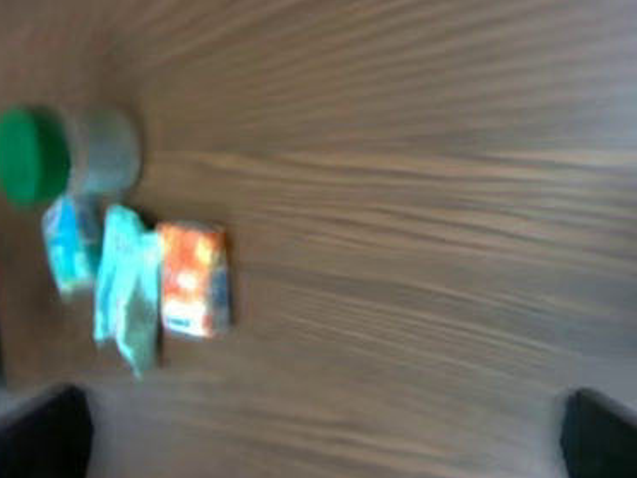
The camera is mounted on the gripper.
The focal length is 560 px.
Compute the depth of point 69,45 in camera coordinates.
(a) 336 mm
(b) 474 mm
b
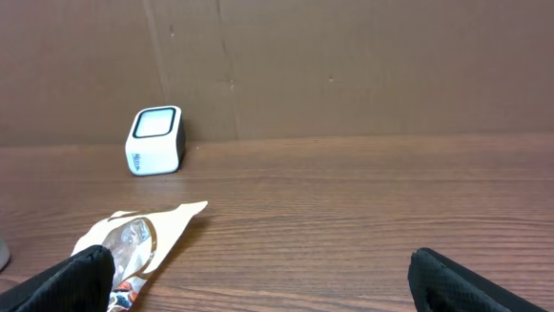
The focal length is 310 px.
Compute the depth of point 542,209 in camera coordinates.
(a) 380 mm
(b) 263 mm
a
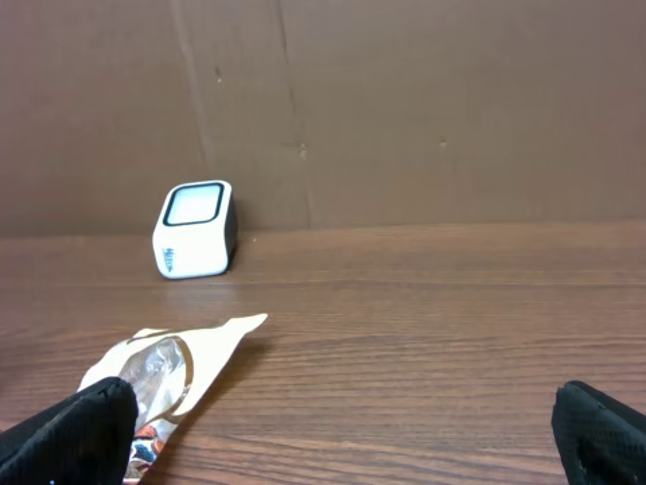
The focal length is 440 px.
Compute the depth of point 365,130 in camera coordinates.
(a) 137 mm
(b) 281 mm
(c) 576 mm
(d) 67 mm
c
